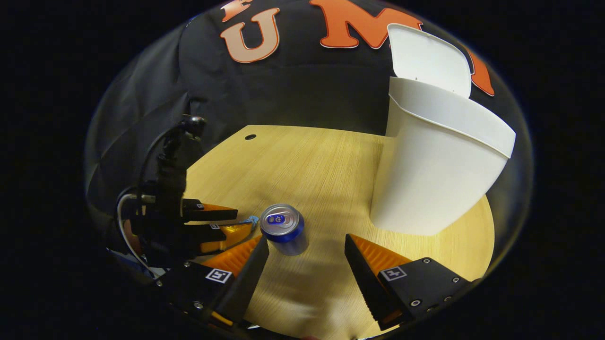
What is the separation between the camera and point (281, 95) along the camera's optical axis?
52.1 cm

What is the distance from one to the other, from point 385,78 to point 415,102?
1.180 feet

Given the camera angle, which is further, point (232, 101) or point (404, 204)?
point (232, 101)

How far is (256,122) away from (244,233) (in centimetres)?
63.2

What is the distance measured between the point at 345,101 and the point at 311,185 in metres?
0.35

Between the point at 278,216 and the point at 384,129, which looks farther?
the point at 384,129

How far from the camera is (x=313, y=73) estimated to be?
1.310 feet

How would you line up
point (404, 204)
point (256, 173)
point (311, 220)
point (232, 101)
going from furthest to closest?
point (232, 101) > point (256, 173) > point (311, 220) > point (404, 204)

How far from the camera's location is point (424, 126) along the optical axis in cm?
10.2

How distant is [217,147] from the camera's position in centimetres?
58.1

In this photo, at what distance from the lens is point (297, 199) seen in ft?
1.10

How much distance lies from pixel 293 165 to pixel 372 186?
0.729 feet

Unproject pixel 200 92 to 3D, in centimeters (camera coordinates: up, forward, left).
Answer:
(45.7, 51.1, 51.2)

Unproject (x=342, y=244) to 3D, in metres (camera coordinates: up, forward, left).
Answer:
(-0.144, 0.237, -0.071)

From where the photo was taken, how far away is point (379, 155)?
42.1 centimetres

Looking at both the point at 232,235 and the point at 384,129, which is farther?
the point at 384,129

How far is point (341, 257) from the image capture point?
0.22 metres

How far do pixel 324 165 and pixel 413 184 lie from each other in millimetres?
278

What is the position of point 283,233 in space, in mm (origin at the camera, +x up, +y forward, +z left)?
(-83, 173, 25)

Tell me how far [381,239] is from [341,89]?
493 mm

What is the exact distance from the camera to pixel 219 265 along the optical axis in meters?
0.08

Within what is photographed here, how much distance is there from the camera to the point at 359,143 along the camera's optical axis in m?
0.48

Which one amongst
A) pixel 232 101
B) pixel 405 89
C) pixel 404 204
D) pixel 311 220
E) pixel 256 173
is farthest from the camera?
pixel 232 101
